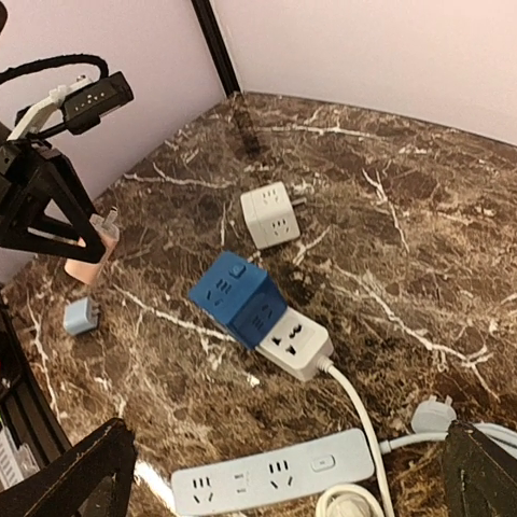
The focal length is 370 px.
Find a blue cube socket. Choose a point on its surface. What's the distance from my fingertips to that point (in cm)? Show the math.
Where the fingertips would meet: at (289, 446), depth ≈ 9.4 cm
Blue cube socket: at (235, 291), depth ≈ 31.4 cm
Ahead = object depth − fingertip depth = 31.4 − 9.4 = 22.0 cm
Right of the fingertips ≈ -4.6 cm
Down from the fingertips ≈ -2.5 cm
Distance = √(ahead² + right² + down²) = √(22.0² + (-4.6)² + (-2.5)²) = 22.6 cm
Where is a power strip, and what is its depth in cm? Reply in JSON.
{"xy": [304, 469], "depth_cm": 26.3}
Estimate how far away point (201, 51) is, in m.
0.786
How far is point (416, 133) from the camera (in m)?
0.561
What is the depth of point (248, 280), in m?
0.317
